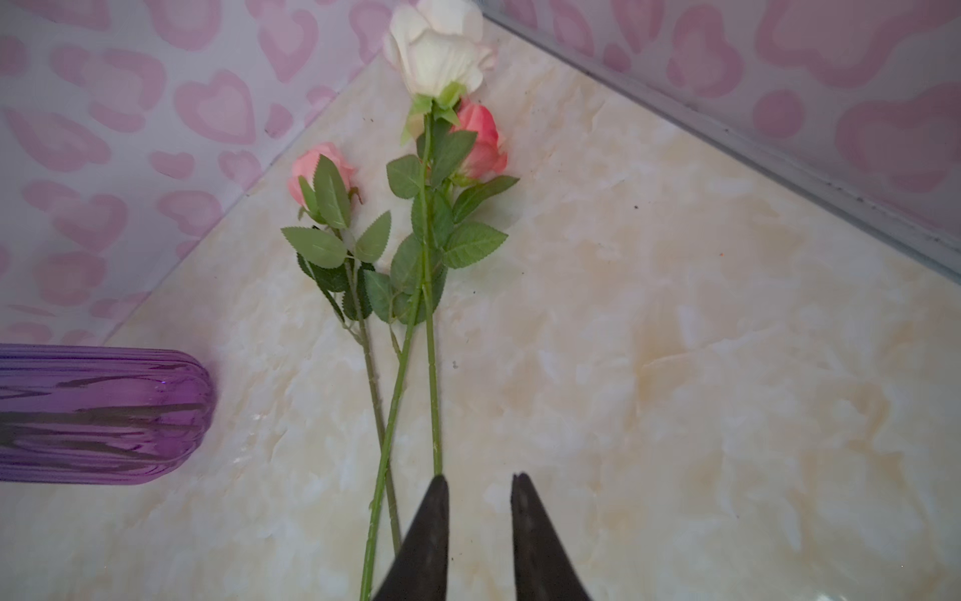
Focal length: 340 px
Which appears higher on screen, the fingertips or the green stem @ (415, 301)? the green stem @ (415, 301)
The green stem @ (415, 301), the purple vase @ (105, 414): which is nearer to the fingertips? the green stem
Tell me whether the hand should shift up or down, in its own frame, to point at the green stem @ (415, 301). down
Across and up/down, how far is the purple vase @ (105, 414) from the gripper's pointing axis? 26.6 cm to the left; 8.9 cm down
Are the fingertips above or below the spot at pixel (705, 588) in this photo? above
